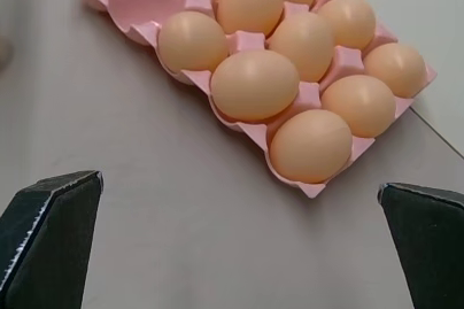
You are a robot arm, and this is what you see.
**Measure the width of the corner egg at (311, 145) from the image. Reply in plain English.**
The span of the corner egg at (311, 145) from edge to edge is 0.044 meters.

**Work out how far the corner egg at (311, 145) is from the camera's viewpoint. Reply in plain English.**
The distance between the lens and the corner egg at (311, 145) is 0.241 meters.

